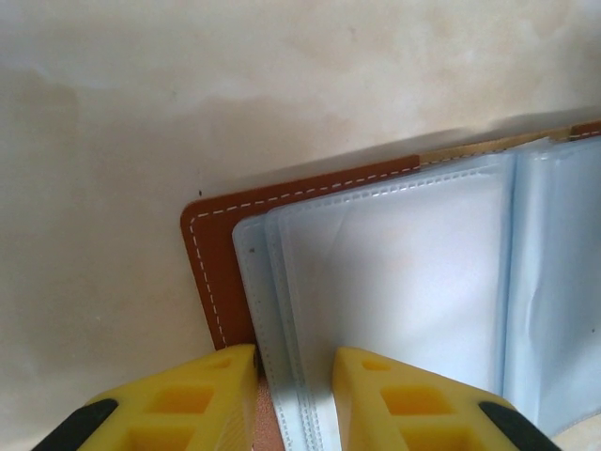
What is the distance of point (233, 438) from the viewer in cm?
6.4

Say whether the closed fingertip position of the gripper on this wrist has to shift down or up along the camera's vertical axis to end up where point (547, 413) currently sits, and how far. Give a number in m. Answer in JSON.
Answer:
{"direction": "down", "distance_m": 0.029}

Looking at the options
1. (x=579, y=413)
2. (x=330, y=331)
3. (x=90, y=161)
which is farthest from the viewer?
(x=579, y=413)

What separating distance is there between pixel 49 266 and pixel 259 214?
46 mm

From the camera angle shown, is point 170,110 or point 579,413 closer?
point 170,110

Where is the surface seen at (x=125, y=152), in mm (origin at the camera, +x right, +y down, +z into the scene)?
(-34, -16, 75)

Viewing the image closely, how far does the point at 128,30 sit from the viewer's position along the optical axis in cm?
6.9

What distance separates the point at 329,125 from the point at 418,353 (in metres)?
0.07

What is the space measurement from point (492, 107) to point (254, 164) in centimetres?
6.2

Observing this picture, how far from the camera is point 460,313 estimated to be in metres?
0.10

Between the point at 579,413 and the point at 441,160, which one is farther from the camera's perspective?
the point at 579,413

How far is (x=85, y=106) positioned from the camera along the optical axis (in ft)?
0.23

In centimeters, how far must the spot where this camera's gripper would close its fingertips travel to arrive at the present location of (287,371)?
0.4

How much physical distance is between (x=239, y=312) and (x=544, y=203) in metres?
0.08

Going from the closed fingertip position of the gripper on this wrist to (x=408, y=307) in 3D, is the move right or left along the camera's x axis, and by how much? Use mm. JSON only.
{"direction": "right", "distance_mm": 30}

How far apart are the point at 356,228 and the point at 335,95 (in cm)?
3.1

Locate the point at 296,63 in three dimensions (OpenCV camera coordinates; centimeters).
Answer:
(0.0, -3.5, 7.8)

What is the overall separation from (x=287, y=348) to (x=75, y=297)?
50mm

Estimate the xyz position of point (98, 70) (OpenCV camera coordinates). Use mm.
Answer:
(-37, -30, 70)

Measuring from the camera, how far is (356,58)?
0.08m

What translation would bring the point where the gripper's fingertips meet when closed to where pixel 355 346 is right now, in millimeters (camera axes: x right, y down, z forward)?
(15, -3, 4)

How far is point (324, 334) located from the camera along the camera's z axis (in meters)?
0.09

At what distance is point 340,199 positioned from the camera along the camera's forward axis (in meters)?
0.09

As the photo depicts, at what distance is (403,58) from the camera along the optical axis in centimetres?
8.3

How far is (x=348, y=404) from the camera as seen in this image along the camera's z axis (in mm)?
75

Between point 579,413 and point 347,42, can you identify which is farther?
point 579,413

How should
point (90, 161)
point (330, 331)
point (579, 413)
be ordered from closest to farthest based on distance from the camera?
point (90, 161) < point (330, 331) < point (579, 413)
